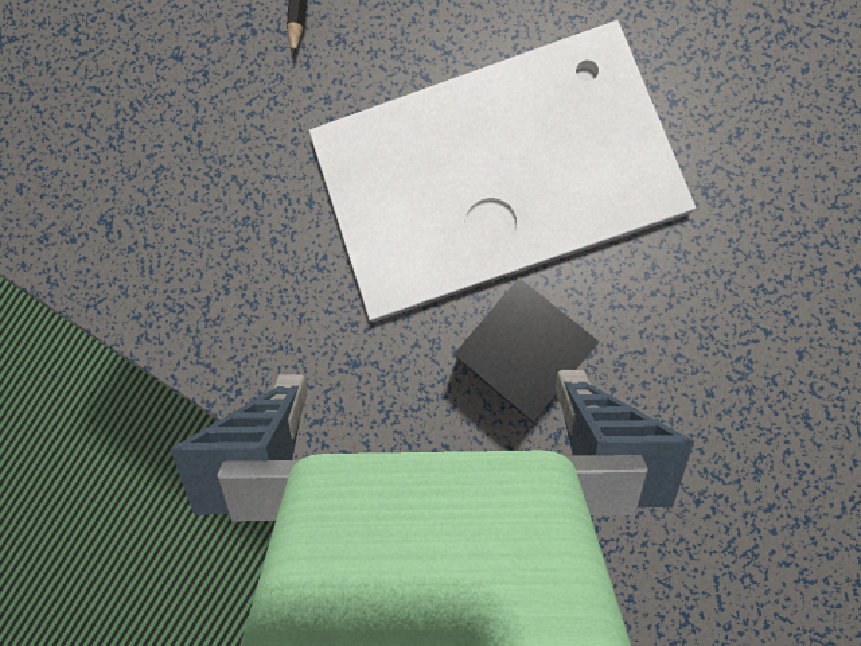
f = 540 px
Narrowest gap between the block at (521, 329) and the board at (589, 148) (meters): 0.01 m
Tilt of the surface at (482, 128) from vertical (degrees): 90 degrees
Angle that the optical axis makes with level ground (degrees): 82 degrees
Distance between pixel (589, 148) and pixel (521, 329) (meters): 0.11 m
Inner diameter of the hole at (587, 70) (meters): 0.01 m
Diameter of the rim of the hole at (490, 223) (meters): 0.03 m
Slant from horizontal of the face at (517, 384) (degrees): 0 degrees
